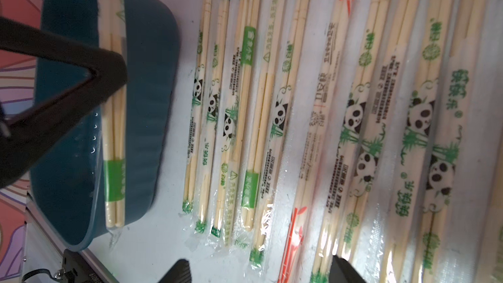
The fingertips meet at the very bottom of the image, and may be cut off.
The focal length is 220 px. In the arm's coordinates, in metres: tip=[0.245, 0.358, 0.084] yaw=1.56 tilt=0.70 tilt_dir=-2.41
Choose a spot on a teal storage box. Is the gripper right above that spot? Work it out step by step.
Teal storage box: at (66, 182)
Spot straight below the gripper: (317, 224)
Gap right in the image ≈ -0.322 m
Gap up in the image ≈ 0.011 m
Image right, in the arm's axes = (cos(yaw), sin(yaw)) = (cos(1.56), sin(1.56)) = (0.011, 1.000)
Image up, in the arm's axes = (-sin(yaw), cos(yaw)) = (-1.000, 0.011)
Move = gap right * image right + gap up * image up = -0.322 * (0.011, 1.000) + 0.011 * (-1.000, 0.011) = (-0.015, -0.322) m
New position = tip + move = (0.245, 0.358) + (-0.015, -0.322) = (0.230, 0.036) m
Length of the move = sqrt((-0.015)^2 + (-0.322)^2) = 0.322 m
Lined up (within 0.02 m)? 0.322 >= 0.02, so no
